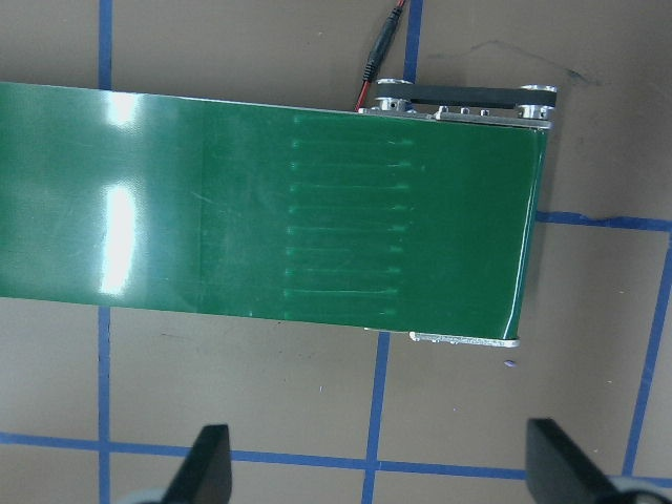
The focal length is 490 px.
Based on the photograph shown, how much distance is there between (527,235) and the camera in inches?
13.62

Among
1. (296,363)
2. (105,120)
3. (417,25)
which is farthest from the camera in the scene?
(296,363)

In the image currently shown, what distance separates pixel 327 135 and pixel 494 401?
0.921 ft

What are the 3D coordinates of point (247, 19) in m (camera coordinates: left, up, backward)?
(0.073, 0.182, -0.381)

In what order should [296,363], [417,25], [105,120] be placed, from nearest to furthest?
[105,120] → [417,25] → [296,363]

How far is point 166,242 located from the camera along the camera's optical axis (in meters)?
0.348

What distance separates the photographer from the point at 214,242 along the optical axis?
1.140 ft

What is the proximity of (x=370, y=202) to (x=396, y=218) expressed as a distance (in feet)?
0.073

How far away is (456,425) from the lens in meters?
0.442

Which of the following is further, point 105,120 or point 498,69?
point 498,69

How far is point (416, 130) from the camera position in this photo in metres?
0.331

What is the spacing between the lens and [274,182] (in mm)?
339

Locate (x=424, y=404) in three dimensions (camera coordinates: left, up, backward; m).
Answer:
(-0.076, -0.139, -0.438)

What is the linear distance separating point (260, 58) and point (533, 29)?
21.7 centimetres

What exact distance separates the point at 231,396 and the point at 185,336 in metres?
0.068

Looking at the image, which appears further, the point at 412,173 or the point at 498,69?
the point at 498,69

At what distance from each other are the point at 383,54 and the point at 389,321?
0.209m

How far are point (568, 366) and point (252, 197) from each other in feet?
1.029

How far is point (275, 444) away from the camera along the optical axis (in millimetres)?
445

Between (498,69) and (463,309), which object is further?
(498,69)

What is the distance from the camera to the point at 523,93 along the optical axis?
333mm

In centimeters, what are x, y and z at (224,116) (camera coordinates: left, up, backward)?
(7.9, 9.2, -33.1)

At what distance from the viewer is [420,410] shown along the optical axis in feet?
1.440
